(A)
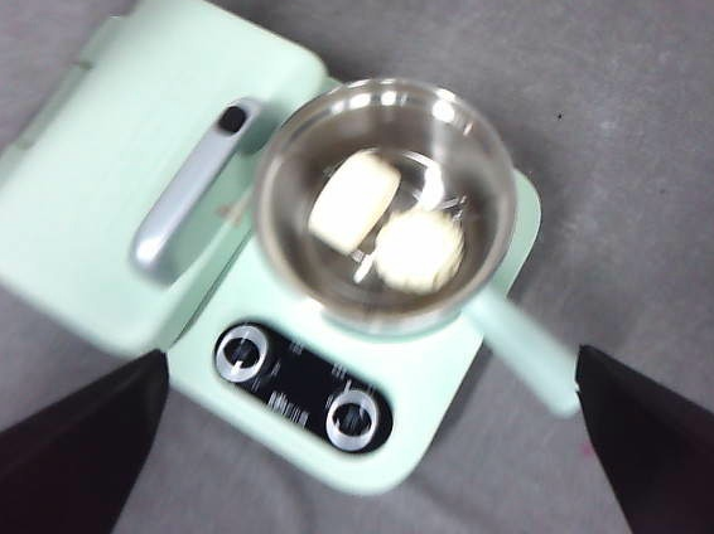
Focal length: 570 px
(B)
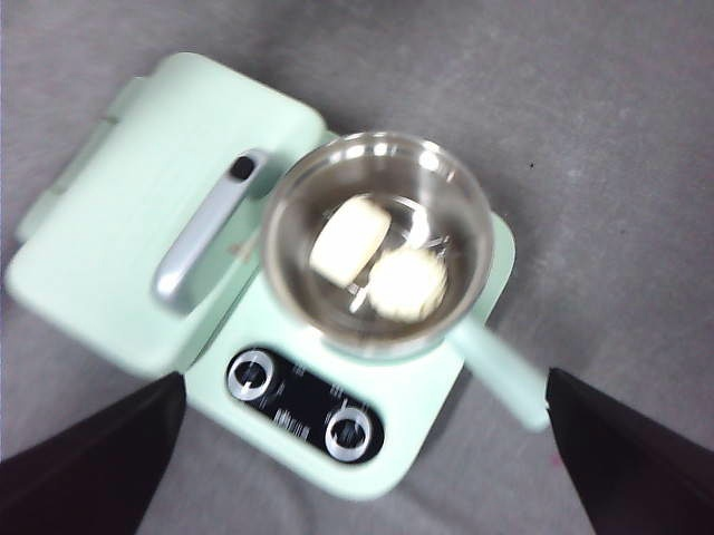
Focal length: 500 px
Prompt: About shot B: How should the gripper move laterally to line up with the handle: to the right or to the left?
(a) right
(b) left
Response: (a) right

